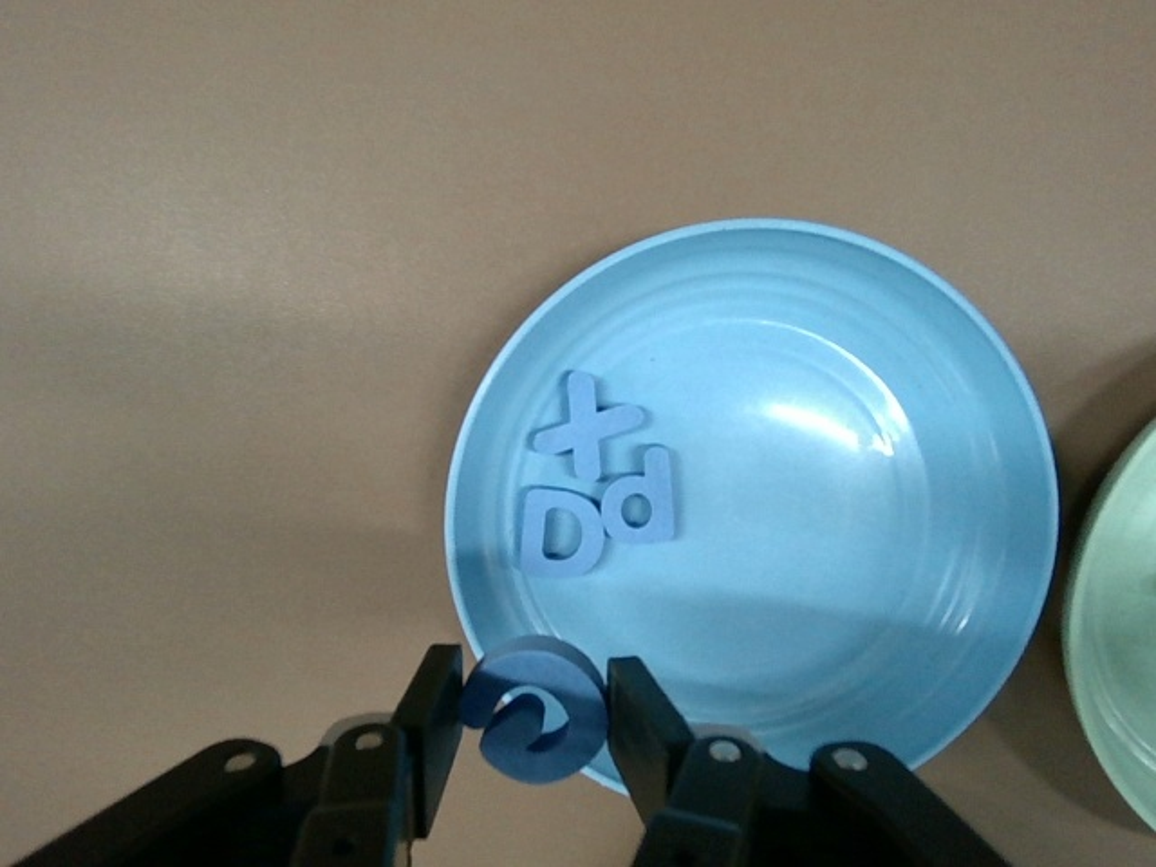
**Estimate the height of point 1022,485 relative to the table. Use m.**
Its height is 0.023 m.

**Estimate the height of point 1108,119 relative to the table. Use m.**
It's 0.000 m up.

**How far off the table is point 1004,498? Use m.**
It's 0.019 m up.

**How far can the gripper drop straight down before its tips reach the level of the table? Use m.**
The drop is 0.091 m.

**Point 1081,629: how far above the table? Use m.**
It's 0.022 m up.

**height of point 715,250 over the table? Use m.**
Its height is 0.019 m.

